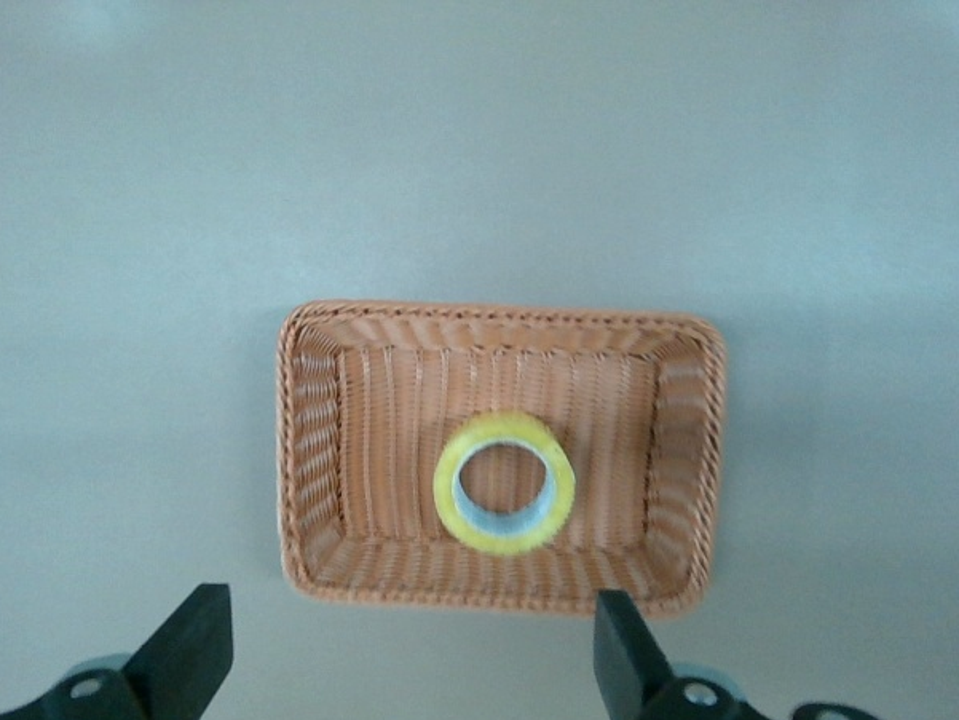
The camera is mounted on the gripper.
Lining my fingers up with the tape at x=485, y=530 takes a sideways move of 3.7 cm right.
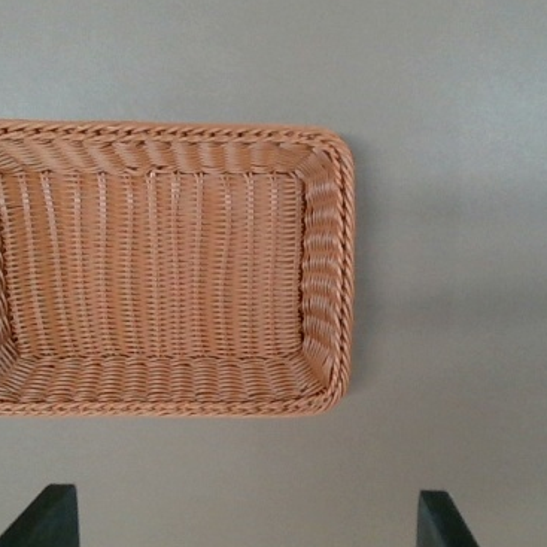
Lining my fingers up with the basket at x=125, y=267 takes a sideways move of 13.7 cm left.
